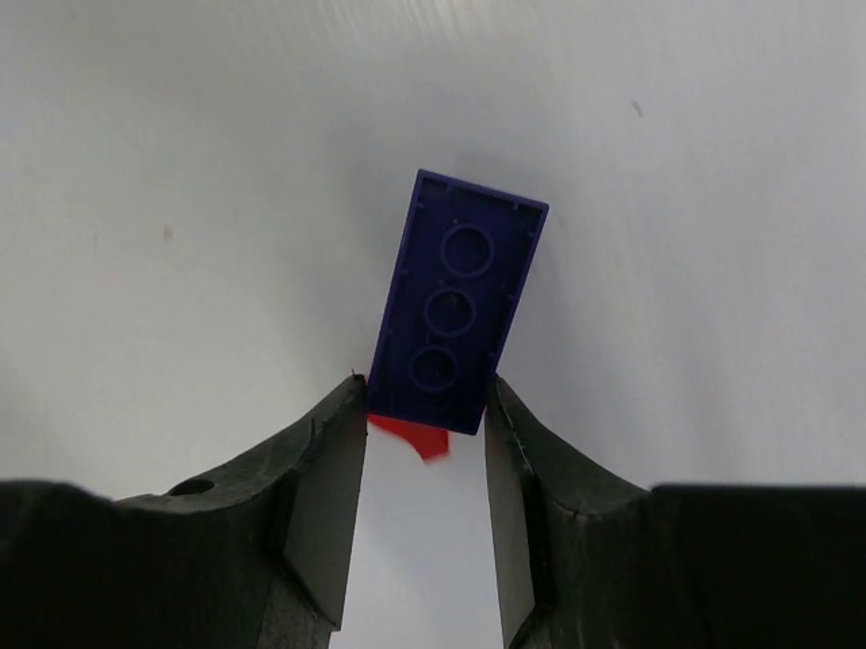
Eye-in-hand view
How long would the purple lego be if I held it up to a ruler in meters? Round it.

0.07

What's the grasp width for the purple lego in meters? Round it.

0.03

